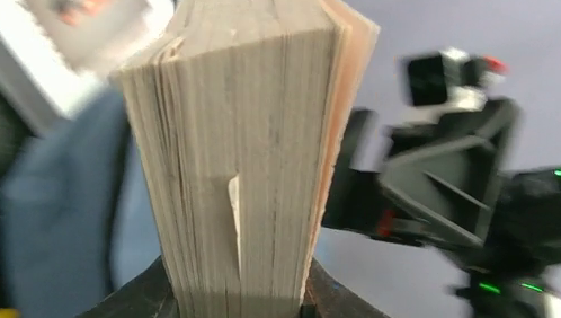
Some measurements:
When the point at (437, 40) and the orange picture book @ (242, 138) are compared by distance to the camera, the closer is the orange picture book @ (242, 138).
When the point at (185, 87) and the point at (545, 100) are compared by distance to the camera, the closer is the point at (185, 87).
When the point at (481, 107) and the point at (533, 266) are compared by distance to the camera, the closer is the point at (481, 107).
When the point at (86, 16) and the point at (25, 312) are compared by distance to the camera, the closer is the point at (25, 312).
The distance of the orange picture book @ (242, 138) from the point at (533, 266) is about 14.9 inches.
